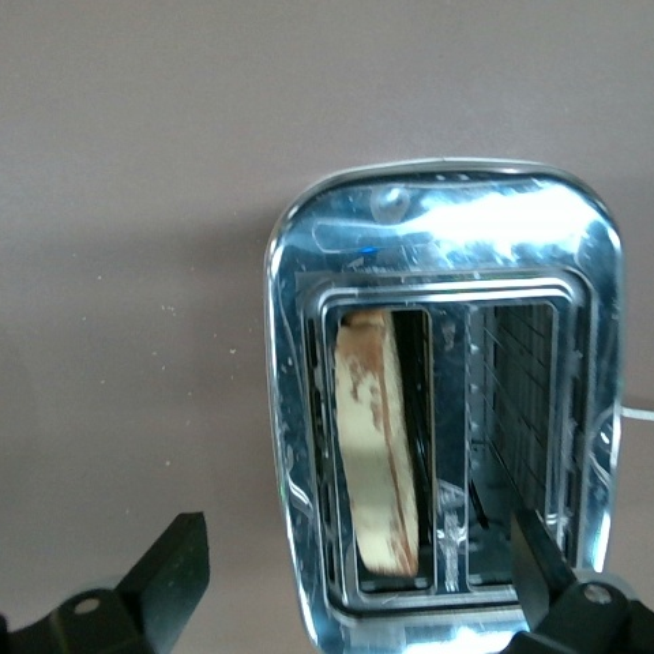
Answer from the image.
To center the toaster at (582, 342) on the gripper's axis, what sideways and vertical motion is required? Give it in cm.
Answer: 9.0 cm to the right, 4.7 cm up.
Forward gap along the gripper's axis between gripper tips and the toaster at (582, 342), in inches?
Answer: 2.4 in.
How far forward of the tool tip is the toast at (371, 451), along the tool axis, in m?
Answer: 0.058 m.
